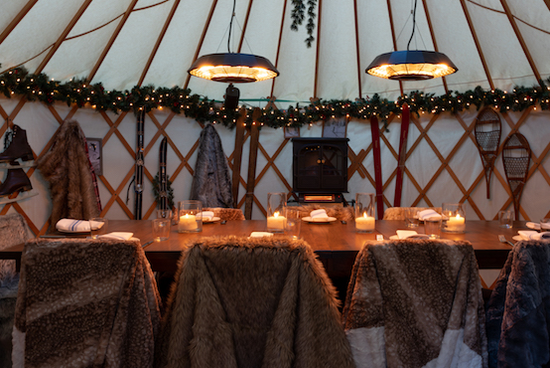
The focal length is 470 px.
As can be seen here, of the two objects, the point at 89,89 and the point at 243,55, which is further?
the point at 89,89

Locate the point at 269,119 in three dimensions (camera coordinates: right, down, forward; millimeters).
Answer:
(-48, -635, 4680)

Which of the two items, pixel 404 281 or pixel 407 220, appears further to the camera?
pixel 407 220

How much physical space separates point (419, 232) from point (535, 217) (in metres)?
2.32

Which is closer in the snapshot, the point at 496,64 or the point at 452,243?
the point at 452,243

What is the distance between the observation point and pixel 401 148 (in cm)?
448

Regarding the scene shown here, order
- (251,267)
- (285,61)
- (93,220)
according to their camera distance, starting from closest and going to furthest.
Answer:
(251,267) → (93,220) → (285,61)

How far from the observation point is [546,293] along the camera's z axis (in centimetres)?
155

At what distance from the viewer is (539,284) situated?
1547mm

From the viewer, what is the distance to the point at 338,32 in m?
4.05

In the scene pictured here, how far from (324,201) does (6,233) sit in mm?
2735

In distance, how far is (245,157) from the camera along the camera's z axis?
4801 mm

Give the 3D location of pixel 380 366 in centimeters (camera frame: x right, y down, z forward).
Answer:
(36, 63, 156)

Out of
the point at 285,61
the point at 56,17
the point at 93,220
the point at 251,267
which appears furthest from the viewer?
the point at 285,61

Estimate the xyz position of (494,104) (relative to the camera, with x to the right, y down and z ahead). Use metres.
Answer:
(1.96, -0.70, 4.03)

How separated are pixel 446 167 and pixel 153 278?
134 inches

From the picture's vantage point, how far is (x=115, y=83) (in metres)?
4.32

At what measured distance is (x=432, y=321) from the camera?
5.19 ft

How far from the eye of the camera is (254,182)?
4.74 m

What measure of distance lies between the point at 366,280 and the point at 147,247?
2.93ft

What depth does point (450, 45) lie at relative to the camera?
389 cm

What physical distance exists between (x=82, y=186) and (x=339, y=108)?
2.43 metres

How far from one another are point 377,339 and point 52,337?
1.08 meters
